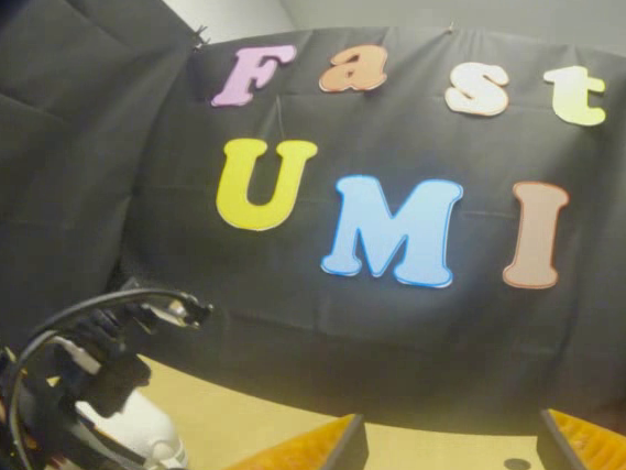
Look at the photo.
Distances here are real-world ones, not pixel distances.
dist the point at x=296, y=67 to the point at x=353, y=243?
Roughly 754 millimetres in a straight line.
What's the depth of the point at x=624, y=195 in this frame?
It's 586 millimetres away.
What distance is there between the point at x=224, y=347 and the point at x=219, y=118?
Straight line: 846 millimetres.
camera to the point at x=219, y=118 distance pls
Approximately 1187 millimetres.
